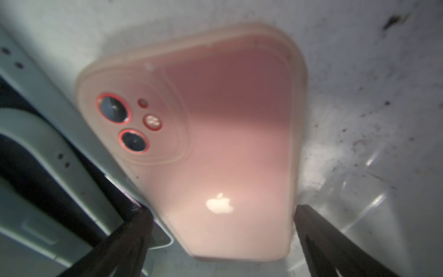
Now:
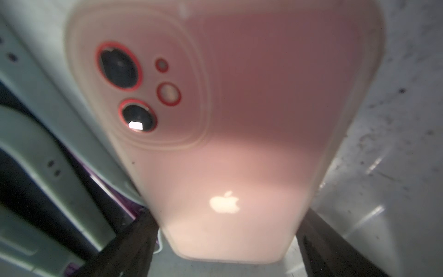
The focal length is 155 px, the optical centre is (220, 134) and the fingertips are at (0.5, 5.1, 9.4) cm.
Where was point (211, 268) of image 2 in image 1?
[216, 266]
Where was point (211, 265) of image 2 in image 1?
[216, 263]
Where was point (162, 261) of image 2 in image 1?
[169, 259]
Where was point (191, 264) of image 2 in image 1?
[196, 263]
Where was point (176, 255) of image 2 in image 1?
[186, 255]
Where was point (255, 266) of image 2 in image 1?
[258, 265]
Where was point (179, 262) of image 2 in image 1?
[184, 261]
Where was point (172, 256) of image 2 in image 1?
[180, 254]
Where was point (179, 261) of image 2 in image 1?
[185, 259]
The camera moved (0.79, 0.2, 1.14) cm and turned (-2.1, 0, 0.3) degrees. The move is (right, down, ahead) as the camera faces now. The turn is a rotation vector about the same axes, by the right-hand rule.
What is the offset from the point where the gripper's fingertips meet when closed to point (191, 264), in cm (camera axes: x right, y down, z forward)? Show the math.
In image 1: (196, 263)
Lens distortion: small, but non-square pixels can throw off triangulation
Depth ~ 13.2 cm
Right of the camera ~ -2.5 cm
Down from the camera ~ 10.4 cm
From the fingertips = (right, down, depth) - fingertips = (-2.5, 10.4, 13.2) - (0.5, 5.1, 9.4) = (-3.0, 5.3, 3.8) cm
Between the fingers? no
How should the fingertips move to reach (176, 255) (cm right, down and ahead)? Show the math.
In image 1: (186, 255)
Lens distortion: small
Corrected for the turn = (186, 255) rotated by (2.1, 0, -0.3) degrees = (188, 246)
Disparity in x = 188 - 176 = 12 px
Pixels from centre = 188 - 220 = -32 px
Depth = (focal length * move right - pixels from centre * move ahead) / disparity = (155 * 0.79 - (-32) * 1.14) / 12 = (122.45 - (-36.48)) / 12 = 158.93 / 12 = 13.2 cm
Right of the camera ~ -3.8 cm
Down from the camera ~ 9.7 cm
From the fingertips = (right, down, depth) - fingertips = (-3.8, 9.7, 13.2) - (0.5, 5.1, 9.4) = (-4.3, 4.6, 3.8) cm
Between the fingers? no
